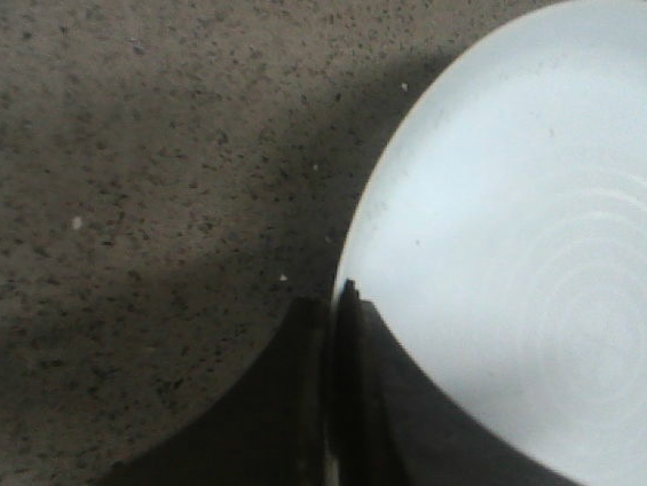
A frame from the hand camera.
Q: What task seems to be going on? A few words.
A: Gripping a white dish by its rim
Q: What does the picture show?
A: A dark gripper is at the rim of a round white dish with faint concentric rings, on a brownish speckled surface.
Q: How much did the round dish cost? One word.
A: Unknown
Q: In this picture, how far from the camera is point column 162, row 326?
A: Close to 16.6 cm.
